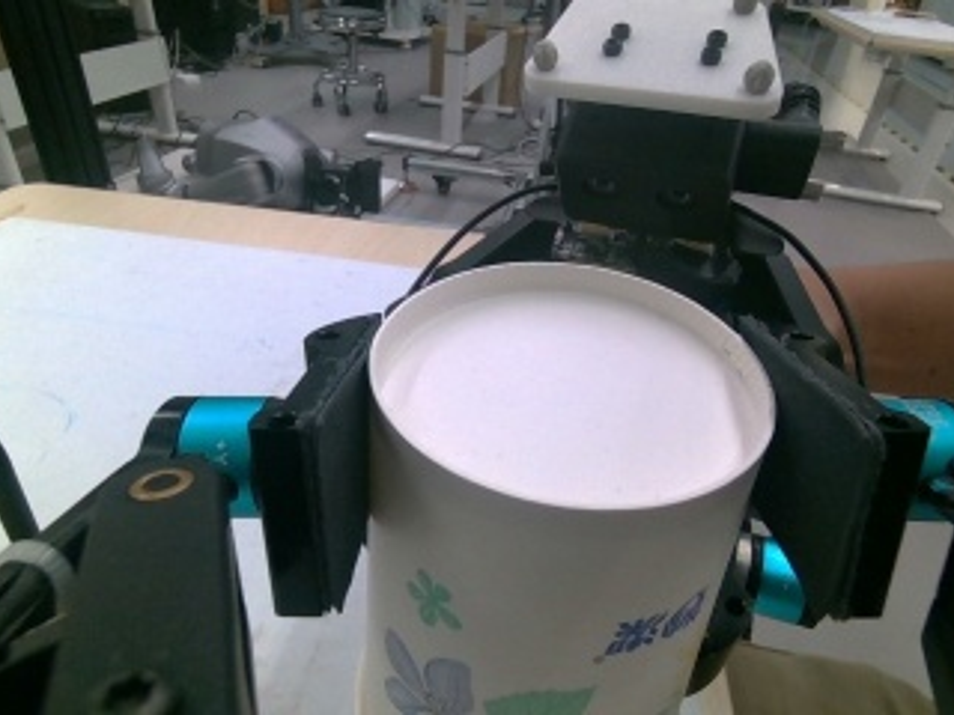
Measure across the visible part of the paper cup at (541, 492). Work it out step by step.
True span ≈ 4.3 cm
Opposite edges: (375, 486), (747, 500)
Span in pixels = √((747 − 375)² + (500 − 486)²) = 372 px
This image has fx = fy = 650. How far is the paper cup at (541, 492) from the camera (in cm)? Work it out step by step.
Depth = focal length × true span / span in pixels = 650 × 4.3 / 372 = 7.5 cm
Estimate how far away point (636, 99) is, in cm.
13.4
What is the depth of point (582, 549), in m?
0.07
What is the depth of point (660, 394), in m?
0.08
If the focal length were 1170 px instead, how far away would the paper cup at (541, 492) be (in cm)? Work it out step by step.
Depth = focal length × true span / span in pixels = 1170 × 4.3 / 372 = 13.5 cm
